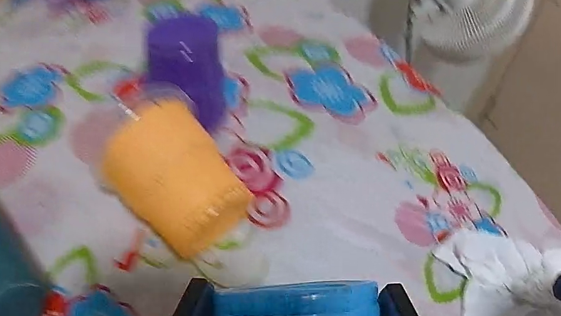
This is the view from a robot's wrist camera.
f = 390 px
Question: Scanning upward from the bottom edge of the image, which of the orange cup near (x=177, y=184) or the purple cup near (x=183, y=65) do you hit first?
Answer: the orange cup

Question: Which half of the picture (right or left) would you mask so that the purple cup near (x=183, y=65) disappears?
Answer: left

